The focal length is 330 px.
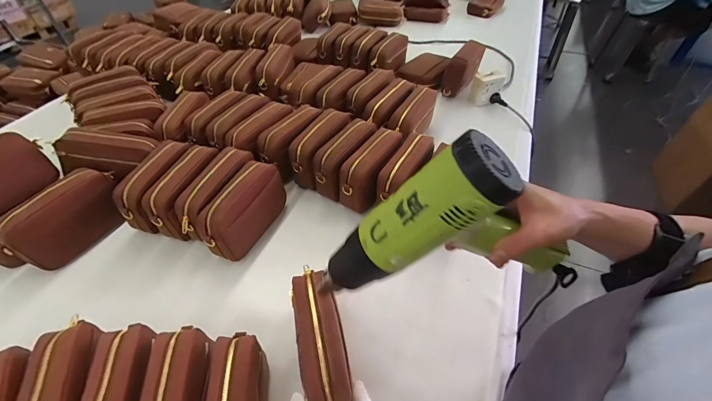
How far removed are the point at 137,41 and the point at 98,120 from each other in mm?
339

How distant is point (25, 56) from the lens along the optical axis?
3.983ft

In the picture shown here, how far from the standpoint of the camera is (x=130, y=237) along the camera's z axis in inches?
26.17

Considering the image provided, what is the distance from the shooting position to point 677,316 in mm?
207

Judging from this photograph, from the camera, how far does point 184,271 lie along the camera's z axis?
64.7cm

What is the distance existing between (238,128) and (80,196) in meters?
0.319

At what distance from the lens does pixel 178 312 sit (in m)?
0.603

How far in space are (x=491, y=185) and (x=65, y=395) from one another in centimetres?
54.4

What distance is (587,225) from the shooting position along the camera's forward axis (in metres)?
0.327

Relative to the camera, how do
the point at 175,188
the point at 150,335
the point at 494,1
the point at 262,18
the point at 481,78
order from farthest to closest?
the point at 494,1 > the point at 262,18 > the point at 481,78 > the point at 175,188 > the point at 150,335

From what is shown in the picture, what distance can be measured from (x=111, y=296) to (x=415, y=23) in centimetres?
136.9

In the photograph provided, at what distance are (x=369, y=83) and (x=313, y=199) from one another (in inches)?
13.17

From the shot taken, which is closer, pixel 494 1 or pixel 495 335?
pixel 495 335

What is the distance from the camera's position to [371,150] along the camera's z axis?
676 mm

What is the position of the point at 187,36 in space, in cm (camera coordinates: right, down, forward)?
(-55.7, -54.1, 109.0)

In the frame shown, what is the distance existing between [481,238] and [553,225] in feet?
0.212

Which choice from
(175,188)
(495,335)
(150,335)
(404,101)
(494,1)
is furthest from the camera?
(494,1)

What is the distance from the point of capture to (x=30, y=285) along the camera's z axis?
1.944 feet

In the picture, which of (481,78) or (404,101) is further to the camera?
(481,78)

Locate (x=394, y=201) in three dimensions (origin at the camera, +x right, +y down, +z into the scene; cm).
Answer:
(3.7, 0.1, 31.7)

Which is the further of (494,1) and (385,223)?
(494,1)

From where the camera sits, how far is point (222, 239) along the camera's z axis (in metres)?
0.585

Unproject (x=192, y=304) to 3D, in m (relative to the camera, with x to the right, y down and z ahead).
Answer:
(-0.304, 0.194, 0.613)
